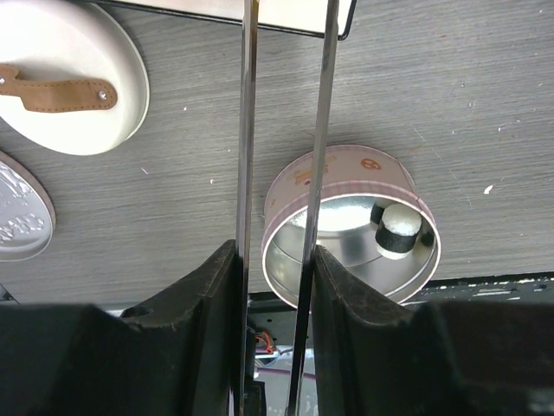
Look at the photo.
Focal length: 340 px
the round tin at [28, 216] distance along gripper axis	11.2 cm
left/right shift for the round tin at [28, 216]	left: 23.1 cm
